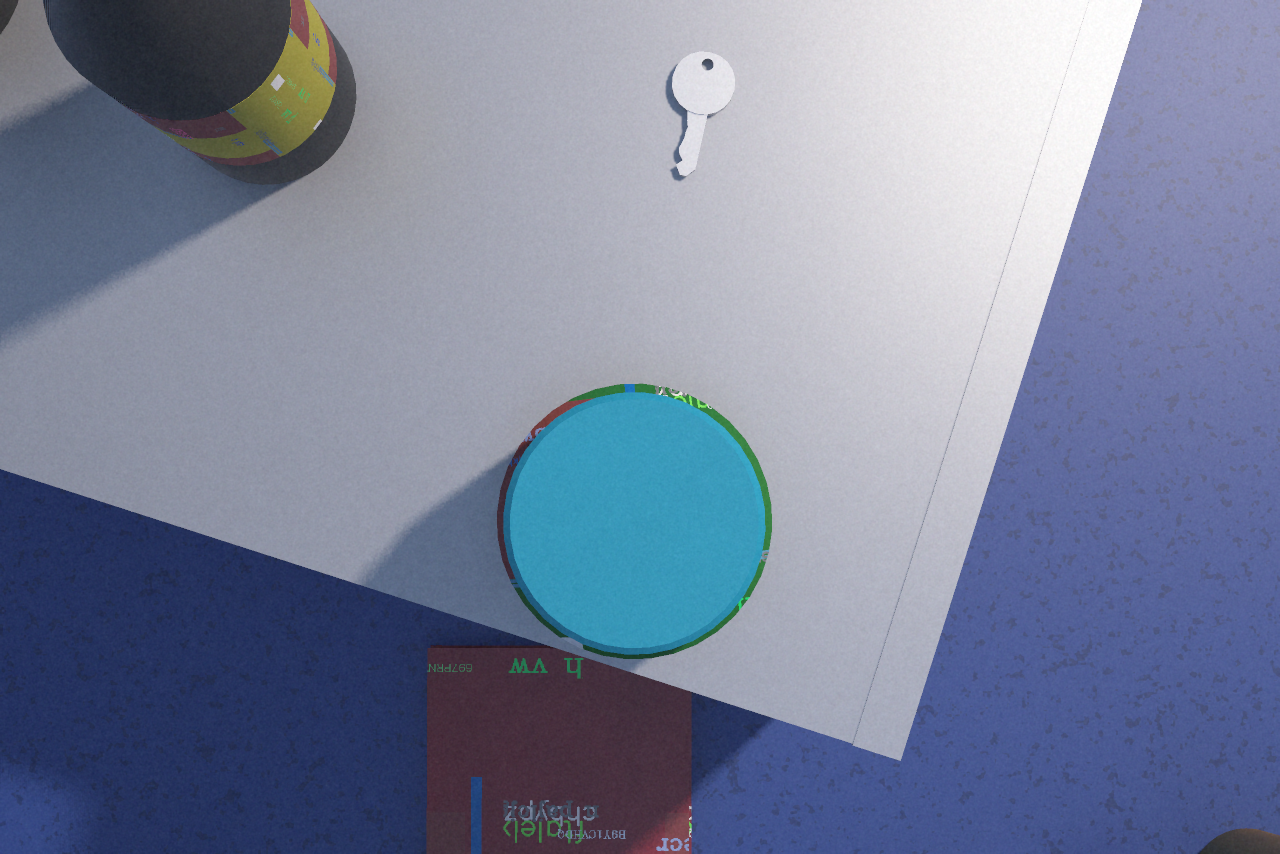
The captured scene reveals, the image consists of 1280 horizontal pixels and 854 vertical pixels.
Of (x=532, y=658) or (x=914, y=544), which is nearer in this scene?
(x=914, y=544)

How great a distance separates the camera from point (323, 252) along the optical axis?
2.010 ft

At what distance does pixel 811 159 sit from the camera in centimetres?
61.3

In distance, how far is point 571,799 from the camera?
851 millimetres

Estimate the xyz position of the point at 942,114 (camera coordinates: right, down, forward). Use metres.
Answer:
(0.101, -0.104, 0.614)

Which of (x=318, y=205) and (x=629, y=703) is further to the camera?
(x=629, y=703)

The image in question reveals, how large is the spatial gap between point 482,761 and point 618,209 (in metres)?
0.34

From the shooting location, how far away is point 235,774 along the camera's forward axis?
0.86 m

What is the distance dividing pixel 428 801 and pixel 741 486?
1.280 feet

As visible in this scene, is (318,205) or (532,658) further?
(532,658)

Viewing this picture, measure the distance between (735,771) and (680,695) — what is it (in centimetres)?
4.7

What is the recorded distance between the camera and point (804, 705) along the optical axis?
2.001ft

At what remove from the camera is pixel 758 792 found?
864 millimetres

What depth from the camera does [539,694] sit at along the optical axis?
2.795 ft

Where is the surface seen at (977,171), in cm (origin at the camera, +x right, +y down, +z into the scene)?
(11.2, -8.5, 61.3)

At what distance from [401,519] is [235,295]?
9.3 cm

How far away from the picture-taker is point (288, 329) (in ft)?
2.01
